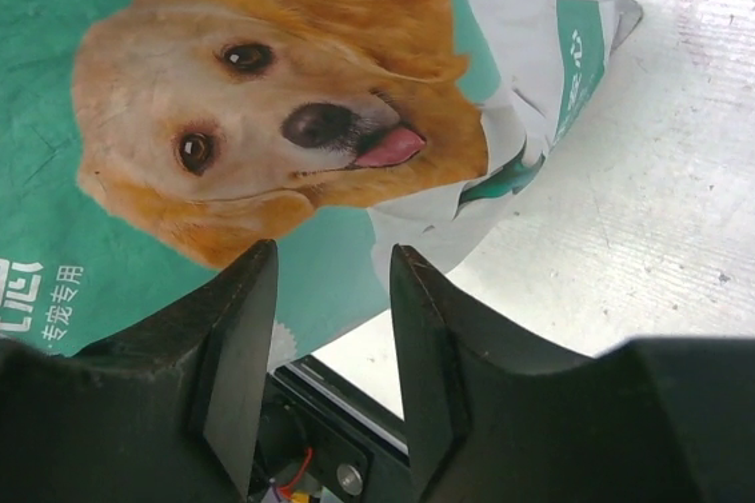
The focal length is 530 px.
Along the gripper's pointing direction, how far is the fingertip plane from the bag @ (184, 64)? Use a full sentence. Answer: The approach depth from the fingertips to the bag @ (184, 64) is about 0.7in.
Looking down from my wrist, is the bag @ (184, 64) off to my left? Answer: Yes.
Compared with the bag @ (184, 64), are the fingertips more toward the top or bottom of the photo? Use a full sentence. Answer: The fingertips are closer to the bottom edge than the bag @ (184, 64).
